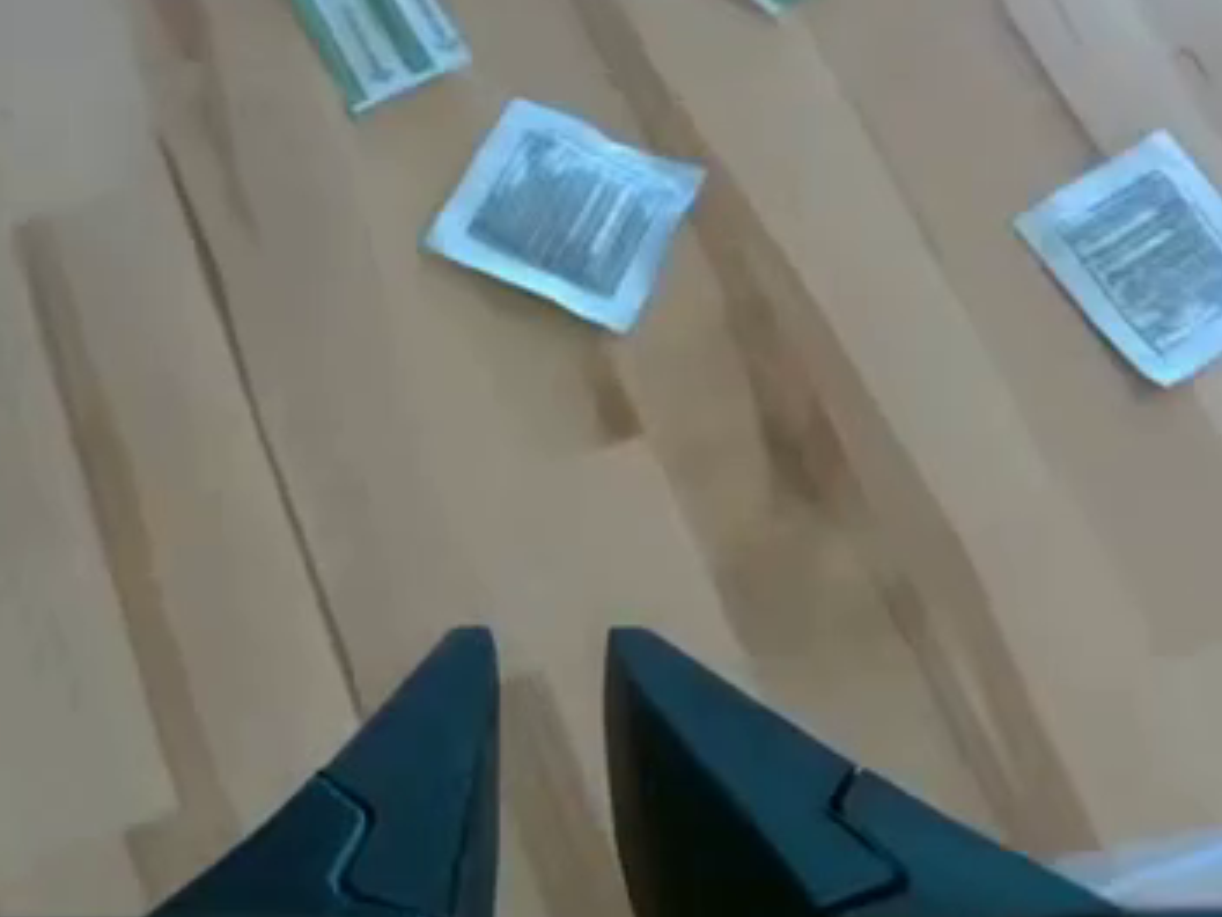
Prompt: What's the white packet at pixel (x=567, y=206)'s width?
Response: Approximately 2.2 in

Prompt: Give the depth of the white packet at pixel (x=567, y=206) relative to the camera.
Response: Approximately 11.5 in

